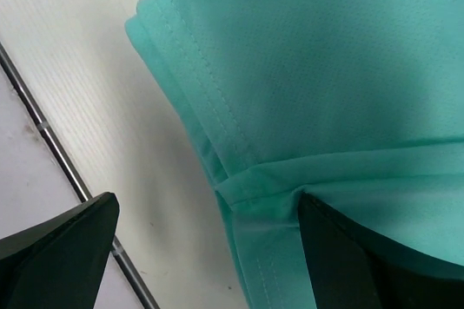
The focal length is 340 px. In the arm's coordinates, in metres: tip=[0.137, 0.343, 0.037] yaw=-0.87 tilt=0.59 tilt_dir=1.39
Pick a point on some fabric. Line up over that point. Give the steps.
Fabric: pixel (332, 74)
Spot straight below the gripper: (220, 185)
Error right in the image ≈ 0.044 m
Error up in the image ≈ 0.055 m
Image right, in the arm's axes = (cos(yaw), sin(yaw)) = (cos(-0.87), sin(-0.87)) = (0.645, -0.764)
Image up, in the arm's axes = (-sin(yaw), cos(yaw)) = (0.764, 0.645)
Move = error right · image right + error up · image up = 0.044 · (0.645, -0.764) + 0.055 · (0.764, 0.645) = (0.070, 0.002) m
Target = tip + move = (0.137, 0.343) + (0.070, 0.002) = (0.207, 0.345) m
Distance to move = √(0.070² + 0.002²) = 0.070 m
Lined up already (within 0.02 m)? 0.070 ≥ 0.02, so no
